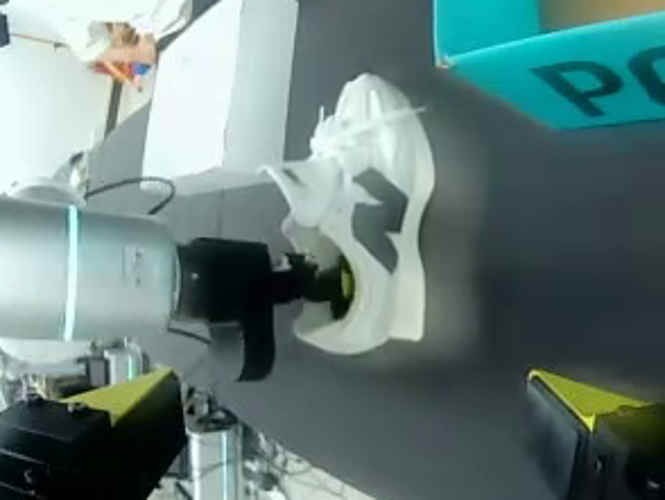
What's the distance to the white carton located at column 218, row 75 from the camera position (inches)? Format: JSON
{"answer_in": 25.9}
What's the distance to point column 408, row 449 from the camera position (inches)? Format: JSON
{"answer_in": 18.8}
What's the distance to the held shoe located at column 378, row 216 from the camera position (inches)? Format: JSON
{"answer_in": 17.6}
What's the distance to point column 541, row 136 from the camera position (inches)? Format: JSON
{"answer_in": 14.7}
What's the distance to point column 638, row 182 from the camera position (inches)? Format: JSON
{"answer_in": 12.1}
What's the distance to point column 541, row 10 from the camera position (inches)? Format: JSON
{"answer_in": 14.0}
